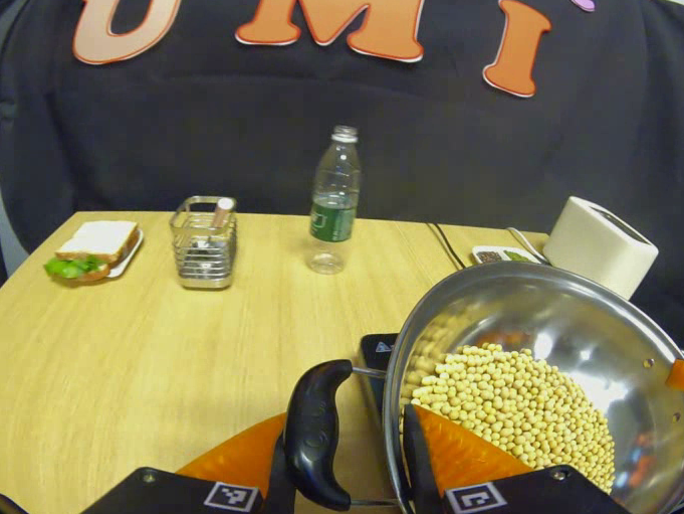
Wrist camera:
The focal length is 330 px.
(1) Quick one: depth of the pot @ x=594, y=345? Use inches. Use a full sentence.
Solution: From the viewpoint of this photo, the pot @ x=594, y=345 is 7.9 in away.
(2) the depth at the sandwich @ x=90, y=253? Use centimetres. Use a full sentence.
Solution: The camera is separated from the sandwich @ x=90, y=253 by 35.7 cm.
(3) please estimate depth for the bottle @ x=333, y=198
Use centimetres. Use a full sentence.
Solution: The bottle @ x=333, y=198 lies at roughly 42.2 cm from the camera.
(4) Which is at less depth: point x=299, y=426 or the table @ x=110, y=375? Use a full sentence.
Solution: Between the table @ x=110, y=375 and point x=299, y=426, the nearer to the camera turns out to be point x=299, y=426.
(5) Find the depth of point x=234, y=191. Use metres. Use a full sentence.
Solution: The camera is separated from point x=234, y=191 by 0.693 m.
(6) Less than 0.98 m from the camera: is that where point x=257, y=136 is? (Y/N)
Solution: Y.
